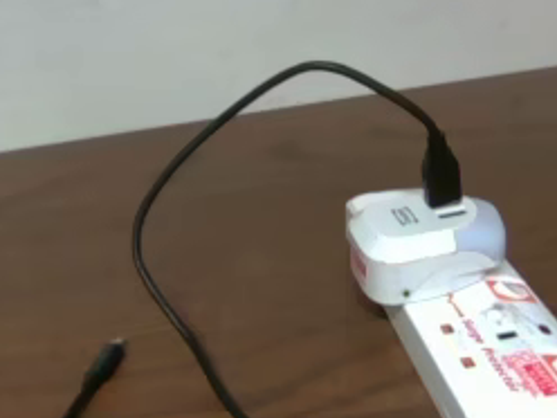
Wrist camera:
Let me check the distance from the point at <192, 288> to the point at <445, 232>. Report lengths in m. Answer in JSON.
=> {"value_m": 0.148}
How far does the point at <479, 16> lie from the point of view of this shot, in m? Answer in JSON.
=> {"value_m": 0.615}
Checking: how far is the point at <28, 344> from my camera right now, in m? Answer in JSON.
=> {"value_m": 0.377}
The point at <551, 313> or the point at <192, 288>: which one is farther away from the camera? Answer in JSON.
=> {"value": "point at <192, 288>"}
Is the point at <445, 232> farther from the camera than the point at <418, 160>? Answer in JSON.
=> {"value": false}
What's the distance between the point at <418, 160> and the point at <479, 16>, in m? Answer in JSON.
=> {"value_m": 0.167}
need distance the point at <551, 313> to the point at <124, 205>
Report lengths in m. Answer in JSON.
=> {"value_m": 0.286}
